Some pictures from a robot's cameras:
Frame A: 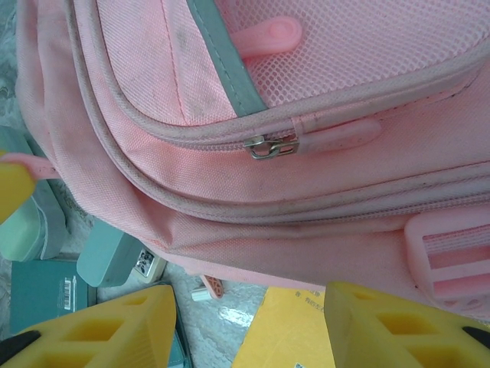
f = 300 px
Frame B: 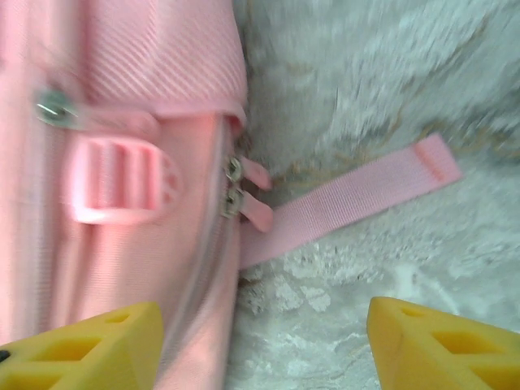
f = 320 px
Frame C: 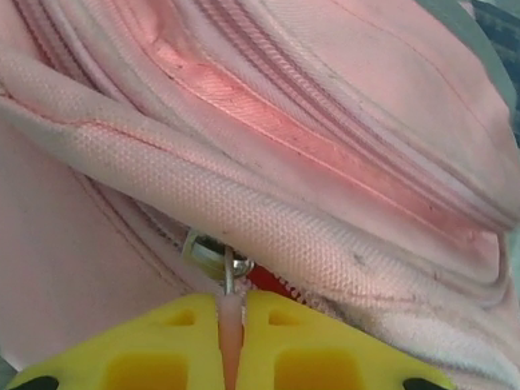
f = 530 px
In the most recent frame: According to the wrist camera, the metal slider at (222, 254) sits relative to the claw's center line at 0.9 cm up.
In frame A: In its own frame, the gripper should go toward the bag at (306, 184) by 2.1 cm to the right and 2.5 cm up.
